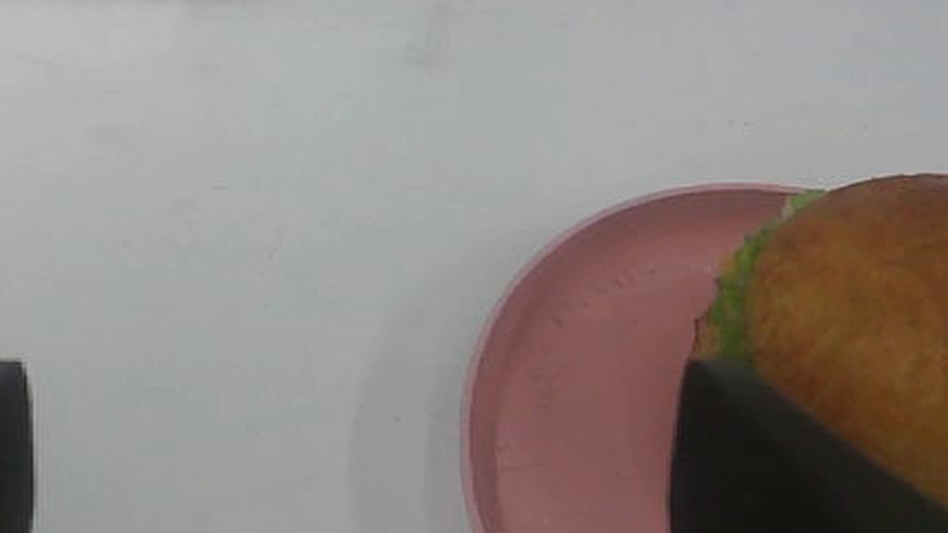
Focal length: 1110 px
How far do I shift left or right to line up with the burger located at (906, 325) (cm)?
Right 14.3 cm.
What's the approach distance from the fingertips to the burger located at (906, 325) (cm)?
About 14.5 cm.
